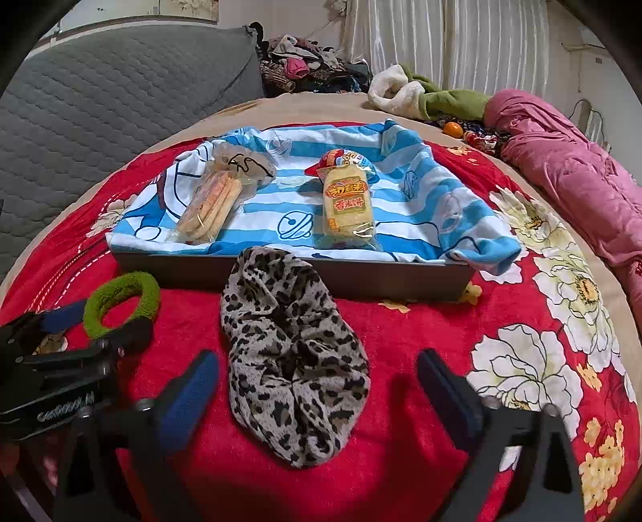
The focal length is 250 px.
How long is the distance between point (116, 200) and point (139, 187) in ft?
0.136

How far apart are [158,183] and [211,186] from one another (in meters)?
0.079

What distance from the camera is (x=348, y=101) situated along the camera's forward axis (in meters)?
0.941

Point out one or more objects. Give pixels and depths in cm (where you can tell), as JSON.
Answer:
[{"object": "red flowered blanket", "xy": [522, 361], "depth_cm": 12.2}, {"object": "pink quilt", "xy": [570, 161]}, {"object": "grey padded headboard", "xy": [100, 100]}, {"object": "leopard-print scrunchie", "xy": [292, 361], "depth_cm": 11.4}, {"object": "dark tray", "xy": [360, 277], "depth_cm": 15.7}]

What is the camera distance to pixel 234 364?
0.098 metres

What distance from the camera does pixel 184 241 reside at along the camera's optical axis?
0.589ft

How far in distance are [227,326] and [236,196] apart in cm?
14.1

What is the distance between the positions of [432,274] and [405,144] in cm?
19.9

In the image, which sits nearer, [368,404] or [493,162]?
[368,404]

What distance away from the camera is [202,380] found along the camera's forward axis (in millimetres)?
94

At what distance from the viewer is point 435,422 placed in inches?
4.18

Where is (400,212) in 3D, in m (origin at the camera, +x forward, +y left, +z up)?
(0.238, -0.084, 0.071)

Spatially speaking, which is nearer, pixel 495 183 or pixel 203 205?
pixel 203 205

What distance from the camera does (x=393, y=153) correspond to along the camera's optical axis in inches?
10.89

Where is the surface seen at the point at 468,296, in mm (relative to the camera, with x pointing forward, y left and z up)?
(166, -116, -12)

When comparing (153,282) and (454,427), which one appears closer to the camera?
(454,427)

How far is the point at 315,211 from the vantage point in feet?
0.776

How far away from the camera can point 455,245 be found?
0.553 ft
